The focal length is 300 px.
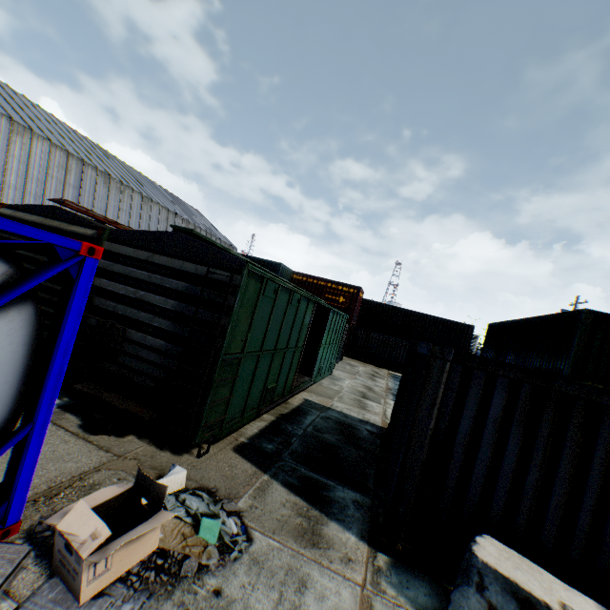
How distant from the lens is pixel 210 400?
5137mm

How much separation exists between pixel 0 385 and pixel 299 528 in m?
3.91

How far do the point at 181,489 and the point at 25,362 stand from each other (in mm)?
2729

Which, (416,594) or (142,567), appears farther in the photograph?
(416,594)

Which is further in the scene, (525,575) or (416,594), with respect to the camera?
(416,594)

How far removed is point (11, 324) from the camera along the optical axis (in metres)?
2.73

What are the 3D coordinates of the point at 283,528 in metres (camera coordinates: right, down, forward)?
(-0.29, 3.07, 4.20)

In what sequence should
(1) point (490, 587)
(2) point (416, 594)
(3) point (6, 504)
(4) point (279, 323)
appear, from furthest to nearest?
(4) point (279, 323) > (2) point (416, 594) > (1) point (490, 587) > (3) point (6, 504)

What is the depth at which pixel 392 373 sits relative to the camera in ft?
87.0

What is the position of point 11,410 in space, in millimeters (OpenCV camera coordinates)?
(-2825, 1015, 2939)

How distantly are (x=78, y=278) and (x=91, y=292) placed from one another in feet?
12.0

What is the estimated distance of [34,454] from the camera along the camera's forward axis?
3.07 metres

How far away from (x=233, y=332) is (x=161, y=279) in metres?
1.68

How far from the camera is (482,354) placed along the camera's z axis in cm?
2273

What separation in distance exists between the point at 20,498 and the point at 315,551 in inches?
132

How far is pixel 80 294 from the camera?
10.1ft

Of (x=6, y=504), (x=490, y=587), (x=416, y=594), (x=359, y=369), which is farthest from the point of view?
(x=359, y=369)

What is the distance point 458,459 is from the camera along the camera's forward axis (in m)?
4.18

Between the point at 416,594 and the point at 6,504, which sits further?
the point at 416,594

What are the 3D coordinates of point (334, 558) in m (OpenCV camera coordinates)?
(0.37, 3.26, 3.92)

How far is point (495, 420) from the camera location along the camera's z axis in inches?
162

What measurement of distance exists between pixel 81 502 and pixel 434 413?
4.19 meters

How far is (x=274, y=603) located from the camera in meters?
3.10
